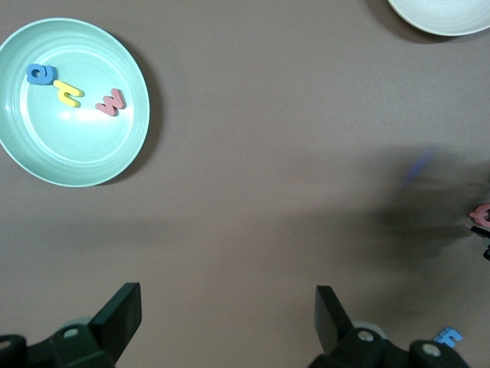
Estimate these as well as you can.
Rotate the picture 90 degrees anticlockwise: which edge, top or bottom, is the cream plate at 444,19 now closer to?
1: top
2: bottom
1

Which side of the frame, left or right, holds the blue letter at 40,73?
1: right
2: left
2

Which vertical rule-of-thirds line is the green plate at 77,156 farther from: left or right?
1: left
2: right
2

